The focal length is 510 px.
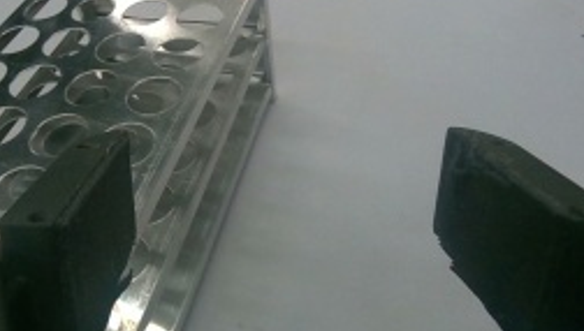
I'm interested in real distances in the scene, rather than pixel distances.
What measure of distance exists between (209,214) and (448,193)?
132 millimetres

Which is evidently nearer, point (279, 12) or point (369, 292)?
point (369, 292)

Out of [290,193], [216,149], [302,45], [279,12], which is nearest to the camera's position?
[216,149]

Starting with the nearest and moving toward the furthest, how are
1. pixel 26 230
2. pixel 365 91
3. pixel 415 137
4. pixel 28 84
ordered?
pixel 26 230, pixel 28 84, pixel 415 137, pixel 365 91

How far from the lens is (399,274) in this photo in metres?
0.207

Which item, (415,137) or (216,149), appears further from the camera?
(415,137)

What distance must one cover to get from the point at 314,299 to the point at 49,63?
13.7 centimetres

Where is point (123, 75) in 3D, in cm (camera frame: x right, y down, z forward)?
(-6.1, -3.3, 17.7)

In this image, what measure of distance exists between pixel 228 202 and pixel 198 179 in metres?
0.043

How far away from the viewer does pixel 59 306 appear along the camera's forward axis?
6.9 cm

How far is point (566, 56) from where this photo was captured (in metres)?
0.289

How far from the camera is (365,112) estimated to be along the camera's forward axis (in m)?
0.267

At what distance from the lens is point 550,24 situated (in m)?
0.308

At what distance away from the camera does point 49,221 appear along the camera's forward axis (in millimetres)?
67

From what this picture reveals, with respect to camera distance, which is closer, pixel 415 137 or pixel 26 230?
pixel 26 230

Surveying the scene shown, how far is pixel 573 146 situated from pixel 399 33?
0.115 metres

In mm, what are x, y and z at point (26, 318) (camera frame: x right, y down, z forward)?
(-38, 22, 70)

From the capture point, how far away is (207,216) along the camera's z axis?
21.5 cm

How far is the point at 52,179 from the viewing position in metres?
0.079

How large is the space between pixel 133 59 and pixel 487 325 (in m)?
0.165

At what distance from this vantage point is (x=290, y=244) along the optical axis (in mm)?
217

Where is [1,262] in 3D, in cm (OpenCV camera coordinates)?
(-4.1, 1.4, 6.7)
